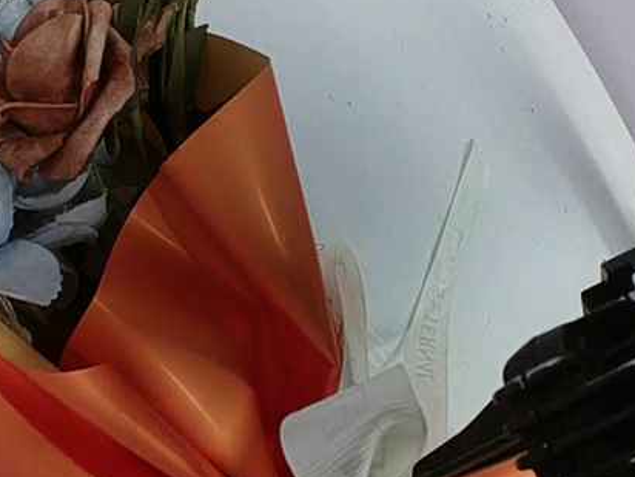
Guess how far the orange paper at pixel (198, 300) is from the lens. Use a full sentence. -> From the lens, the orange paper at pixel (198, 300) is about 0.151 metres away.
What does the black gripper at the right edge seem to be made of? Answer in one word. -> Plastic
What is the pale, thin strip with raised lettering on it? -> It looks like a ribbon.
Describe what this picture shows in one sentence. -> A bouquet of brown and pale blue flowers in shiny orange wrapping, with a whitish ribbon, lies on a white surface while a black gripper reaches in from the right.
